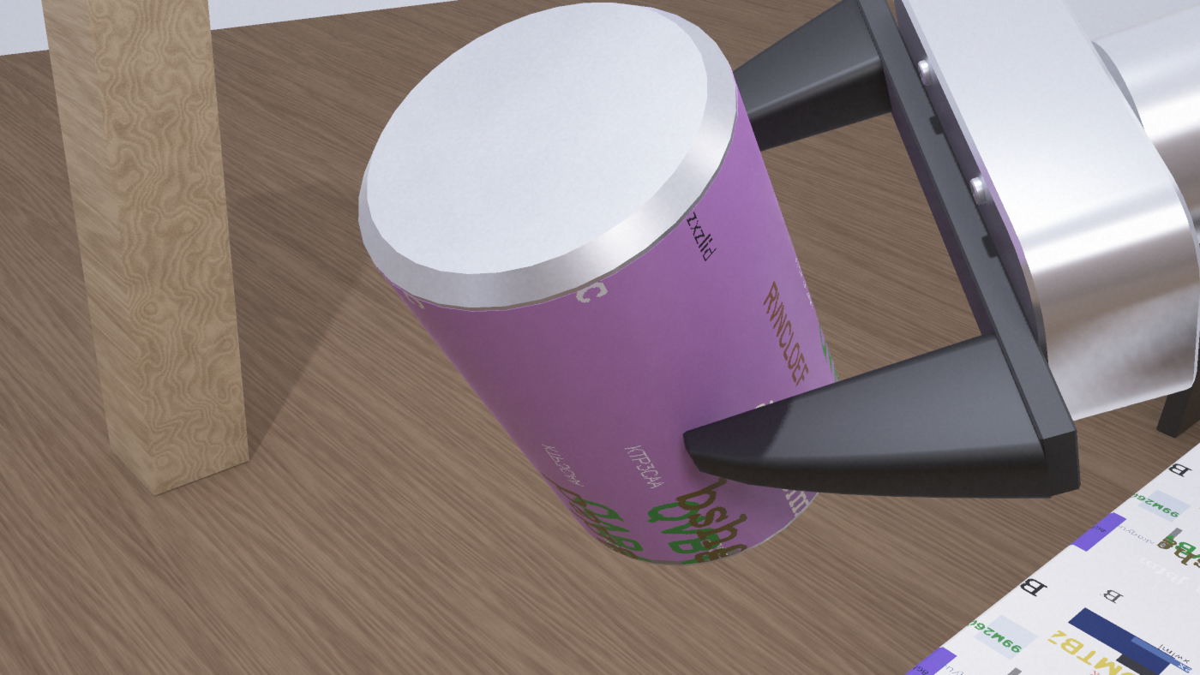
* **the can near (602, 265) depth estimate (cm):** 19
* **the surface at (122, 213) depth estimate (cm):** 165
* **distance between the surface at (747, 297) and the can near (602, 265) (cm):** 4
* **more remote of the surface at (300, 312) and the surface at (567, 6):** surface at (300, 312)
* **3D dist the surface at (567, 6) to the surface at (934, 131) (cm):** 8
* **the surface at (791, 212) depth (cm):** 314
